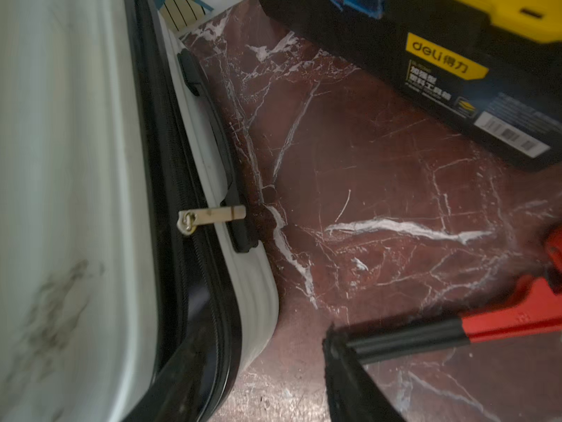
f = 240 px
Operator: Pixel (299, 110) vs the red pipe wrench at (531, 313), which is nearer the lens?
Robot: From the camera's viewpoint, the closer of pixel (299, 110) and the red pipe wrench at (531, 313) is the red pipe wrench at (531, 313).
Operator: Pixel (294, 84) vs pixel (470, 74), which is nearer the lens?
Robot: From the camera's viewpoint, the closer of pixel (294, 84) and pixel (470, 74) is pixel (470, 74).
Operator: Pixel (341, 180) vs pixel (224, 59), which is nearer the lens?
Robot: From the camera's viewpoint, the closer of pixel (341, 180) and pixel (224, 59) is pixel (341, 180).
